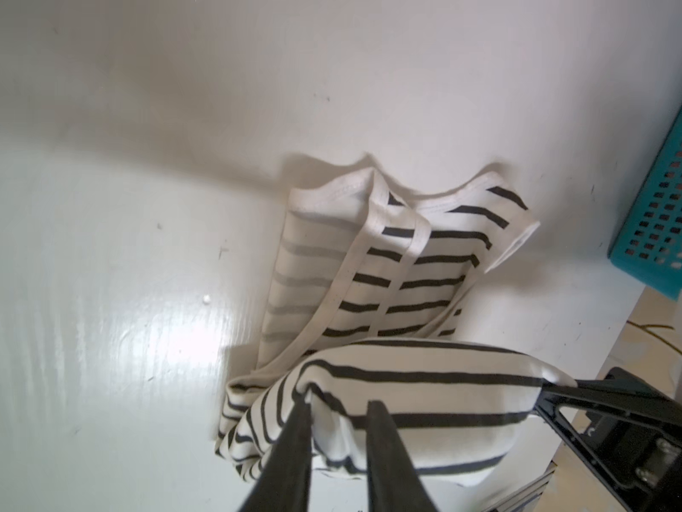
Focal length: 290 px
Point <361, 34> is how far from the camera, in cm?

13.8cm

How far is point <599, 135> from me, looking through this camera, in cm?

26.2cm

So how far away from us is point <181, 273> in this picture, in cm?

13.8cm

